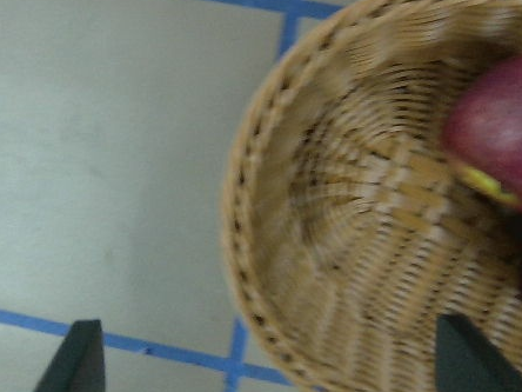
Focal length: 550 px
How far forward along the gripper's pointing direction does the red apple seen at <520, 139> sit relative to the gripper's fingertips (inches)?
about 3.9 in

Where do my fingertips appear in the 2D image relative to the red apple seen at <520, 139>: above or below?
below

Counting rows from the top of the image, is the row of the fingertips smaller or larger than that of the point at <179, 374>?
smaller

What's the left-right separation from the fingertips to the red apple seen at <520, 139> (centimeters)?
right: 12.5 cm

